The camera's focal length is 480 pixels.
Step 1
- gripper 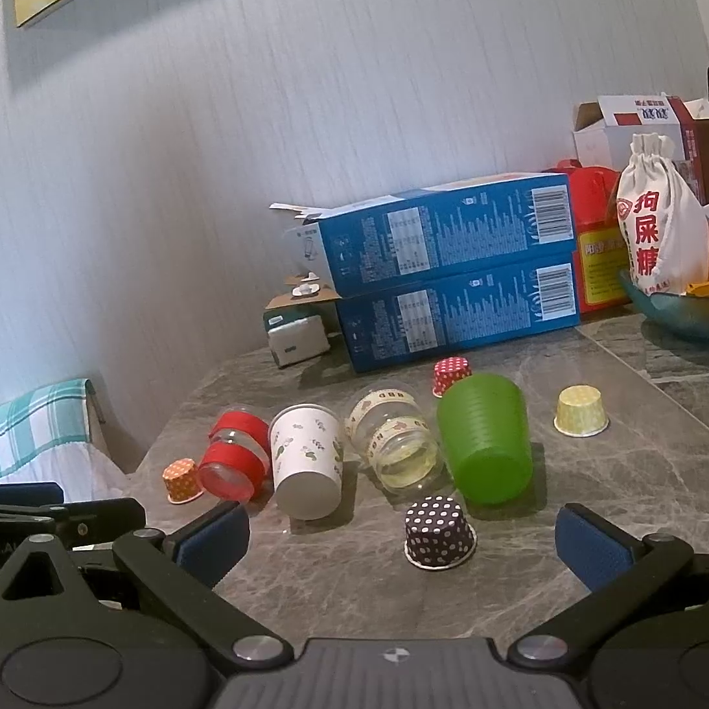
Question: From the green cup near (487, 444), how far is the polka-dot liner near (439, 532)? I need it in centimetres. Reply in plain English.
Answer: About 7.0 centimetres, straight-line.

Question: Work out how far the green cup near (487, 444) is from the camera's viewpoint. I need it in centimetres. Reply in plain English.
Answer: Close to 32.6 centimetres.

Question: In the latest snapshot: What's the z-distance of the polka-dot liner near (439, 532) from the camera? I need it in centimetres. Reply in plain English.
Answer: The depth is 29.7 centimetres.

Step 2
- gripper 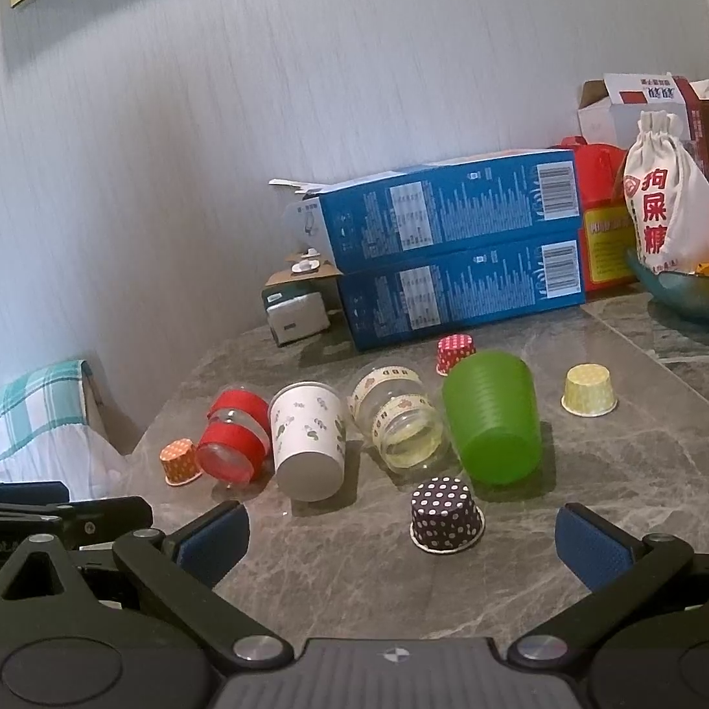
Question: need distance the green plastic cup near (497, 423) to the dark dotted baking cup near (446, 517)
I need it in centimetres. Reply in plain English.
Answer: approx 7.2 centimetres

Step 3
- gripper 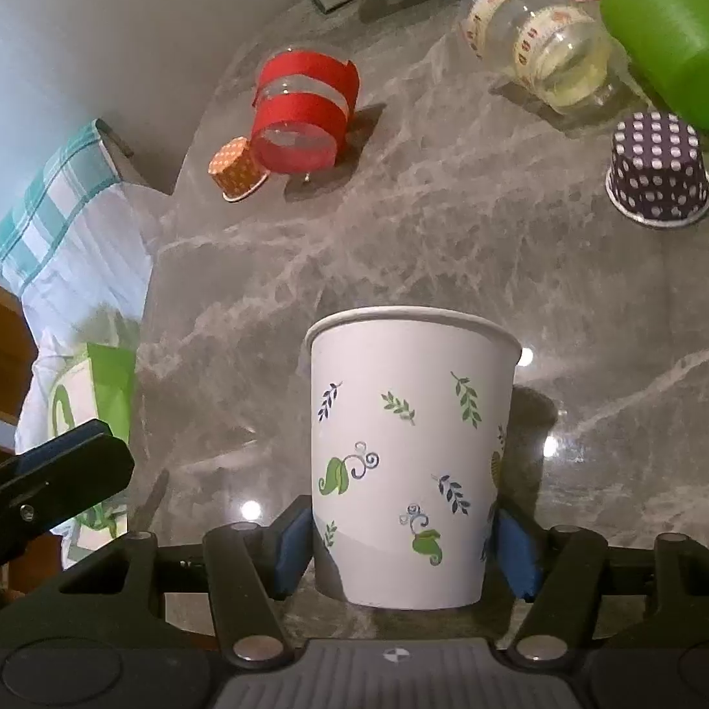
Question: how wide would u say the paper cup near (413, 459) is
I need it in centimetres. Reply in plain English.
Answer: Just about 5.1 centimetres.

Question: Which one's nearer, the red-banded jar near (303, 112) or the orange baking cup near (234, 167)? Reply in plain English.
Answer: The red-banded jar is the nearer one.

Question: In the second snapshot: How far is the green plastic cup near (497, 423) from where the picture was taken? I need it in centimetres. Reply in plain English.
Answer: 31.7 centimetres, roughly.

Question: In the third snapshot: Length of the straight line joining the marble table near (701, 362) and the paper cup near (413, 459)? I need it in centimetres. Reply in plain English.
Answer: They're about 11.5 centimetres apart.

